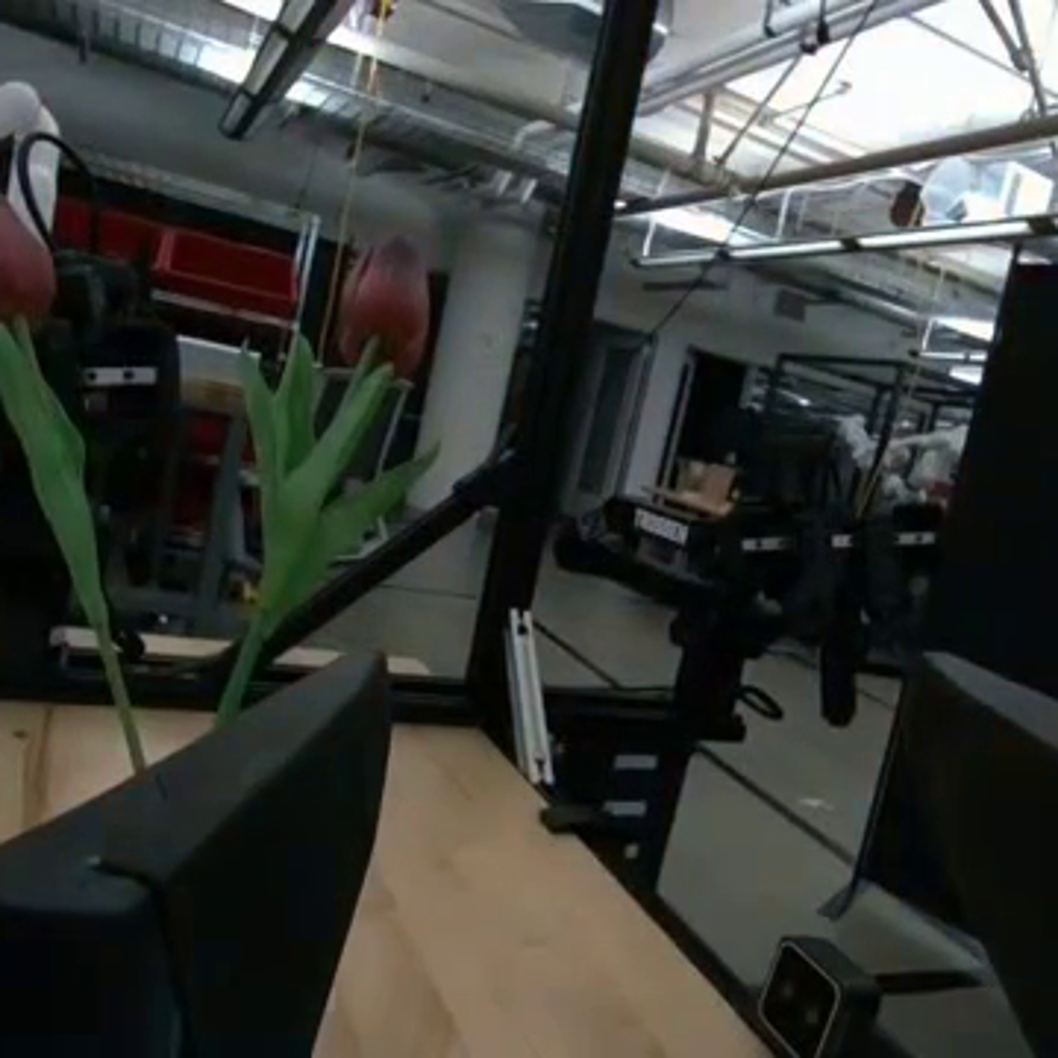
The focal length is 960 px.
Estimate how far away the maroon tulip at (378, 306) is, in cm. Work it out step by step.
Physical span ≈ 3.5 cm
Edge pixels: (341, 303), (426, 310)
Span in the image = √((426 − 341)² + (310 − 303)²) = 85 px
Depth = focal length × physical span / span in the image = 960 × 3.5 / 85 = 39.5 cm
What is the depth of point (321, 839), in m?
0.085
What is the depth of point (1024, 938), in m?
0.085
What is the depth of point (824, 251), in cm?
486.1
